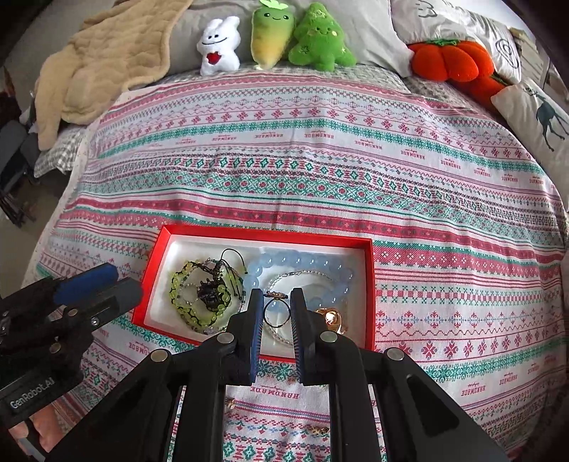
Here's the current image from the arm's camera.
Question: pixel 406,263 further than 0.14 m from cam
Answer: yep

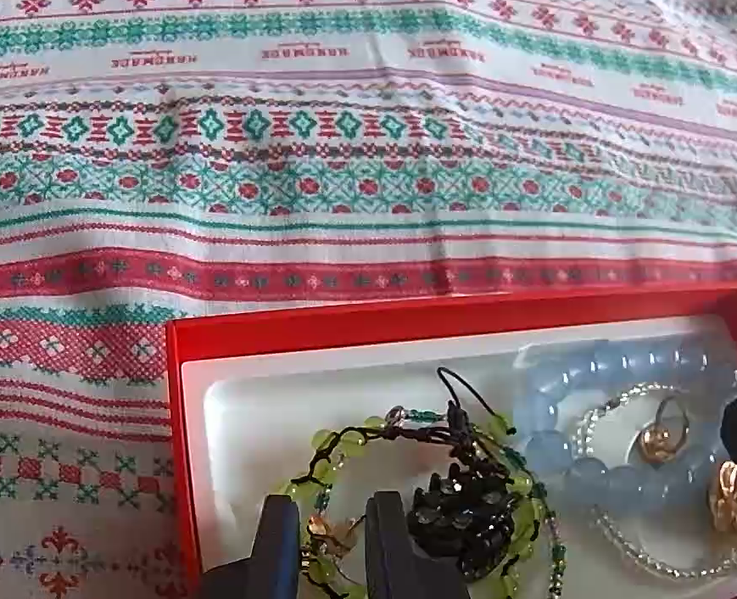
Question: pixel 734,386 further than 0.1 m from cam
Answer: yep

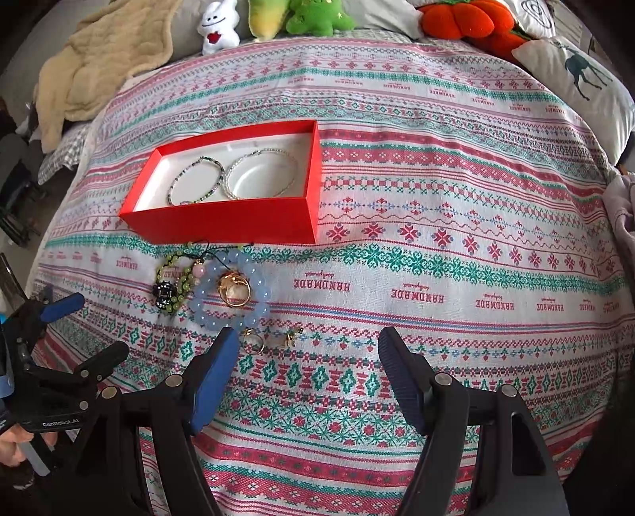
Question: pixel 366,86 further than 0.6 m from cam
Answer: nope

